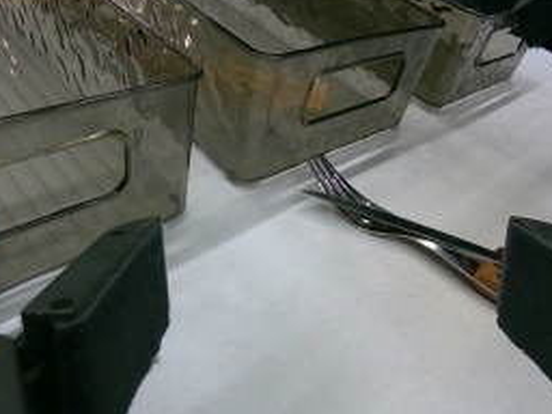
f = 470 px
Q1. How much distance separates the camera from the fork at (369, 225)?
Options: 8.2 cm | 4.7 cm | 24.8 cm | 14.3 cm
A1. 24.8 cm

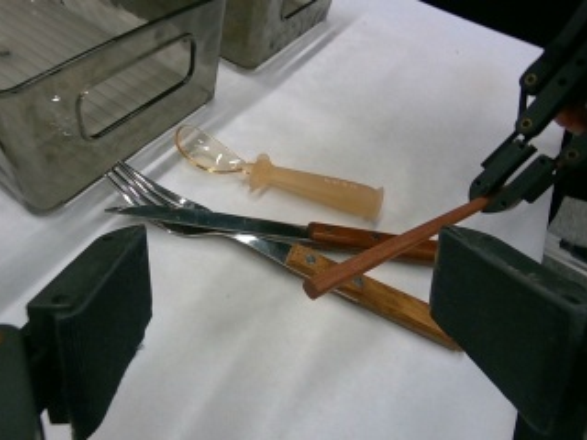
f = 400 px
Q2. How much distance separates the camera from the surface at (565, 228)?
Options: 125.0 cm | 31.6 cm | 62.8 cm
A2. 125.0 cm

